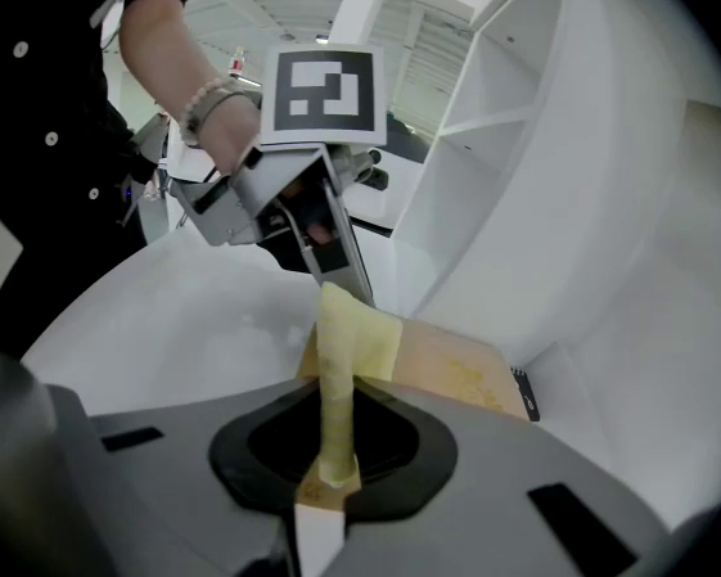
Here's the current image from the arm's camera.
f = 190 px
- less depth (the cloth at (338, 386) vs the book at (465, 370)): The cloth
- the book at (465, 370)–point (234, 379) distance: 0.203 metres
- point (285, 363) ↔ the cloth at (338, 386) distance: 0.095 metres
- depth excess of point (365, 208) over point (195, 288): 0.588 metres
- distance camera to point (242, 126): 0.087 metres
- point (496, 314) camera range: 0.188 metres
